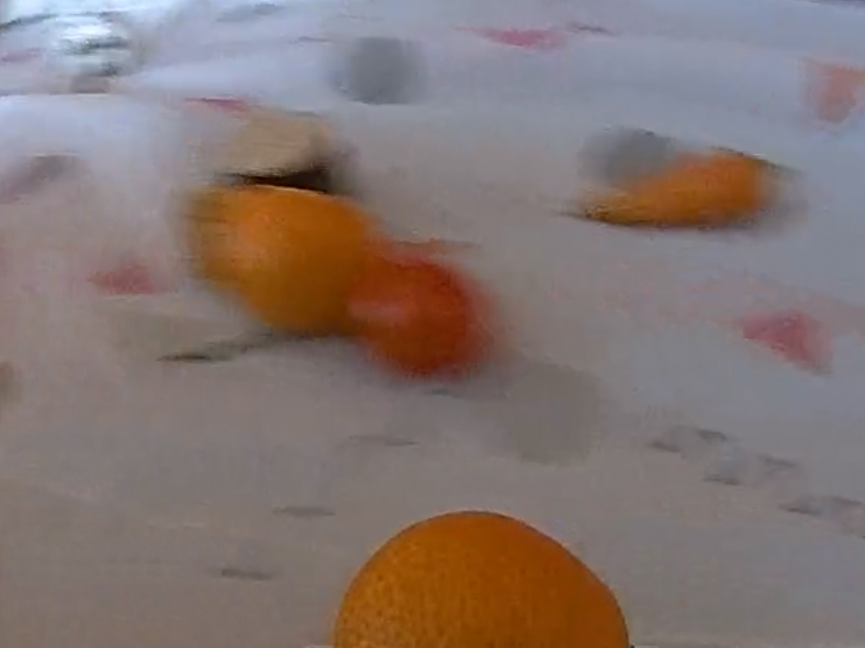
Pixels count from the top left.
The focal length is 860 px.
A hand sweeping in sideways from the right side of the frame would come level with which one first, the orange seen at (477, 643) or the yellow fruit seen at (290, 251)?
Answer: The orange
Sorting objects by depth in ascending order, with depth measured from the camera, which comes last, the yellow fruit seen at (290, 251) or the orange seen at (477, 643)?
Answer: The yellow fruit
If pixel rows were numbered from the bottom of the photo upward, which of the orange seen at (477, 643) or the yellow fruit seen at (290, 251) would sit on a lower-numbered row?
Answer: The orange
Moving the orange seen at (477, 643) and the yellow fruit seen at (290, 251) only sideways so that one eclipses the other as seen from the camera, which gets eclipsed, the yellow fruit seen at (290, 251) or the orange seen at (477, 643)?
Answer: The yellow fruit
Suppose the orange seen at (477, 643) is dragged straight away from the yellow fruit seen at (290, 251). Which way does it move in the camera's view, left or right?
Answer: Right
